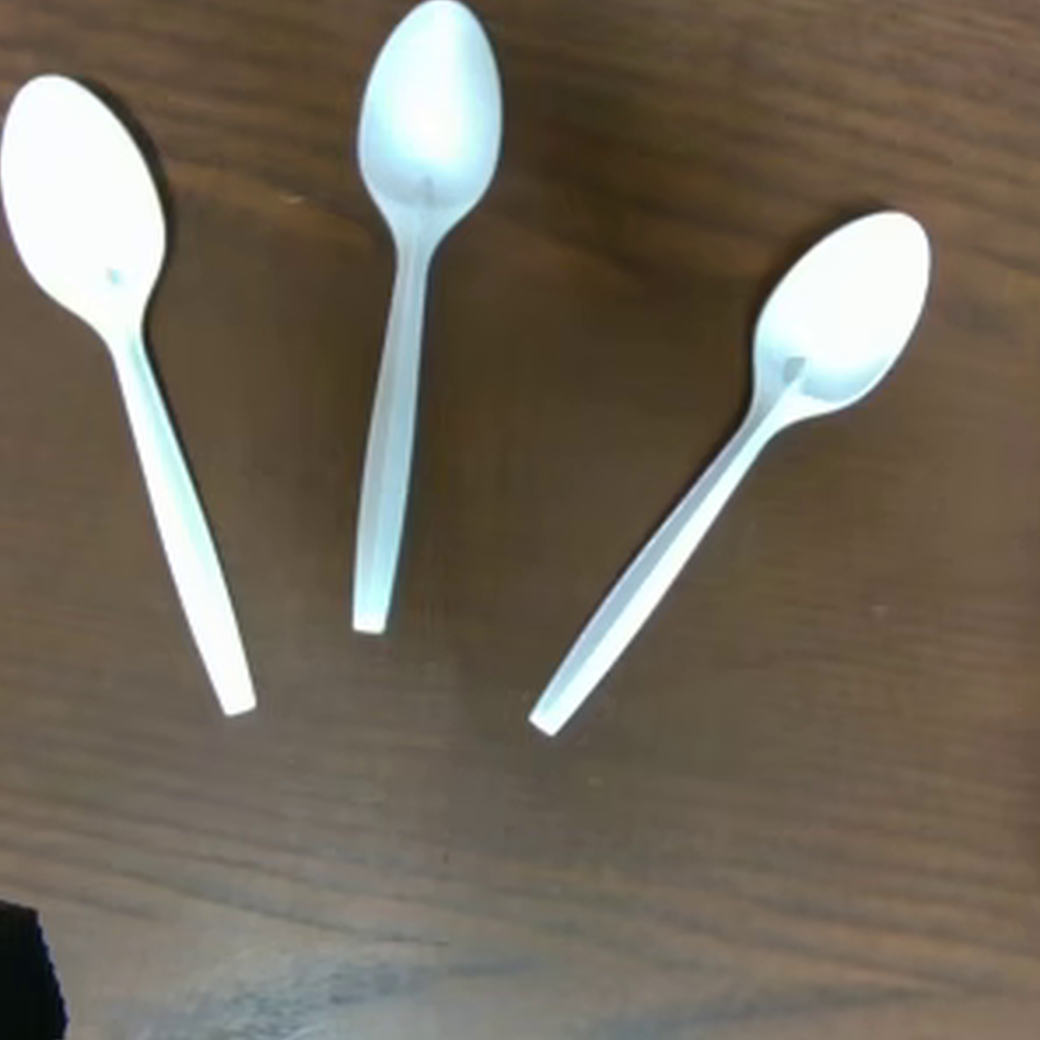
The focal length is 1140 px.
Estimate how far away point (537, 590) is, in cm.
30.0
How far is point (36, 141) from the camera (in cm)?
29.2
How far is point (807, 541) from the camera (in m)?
0.31
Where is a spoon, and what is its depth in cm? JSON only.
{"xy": [845, 306], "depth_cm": 30.9}
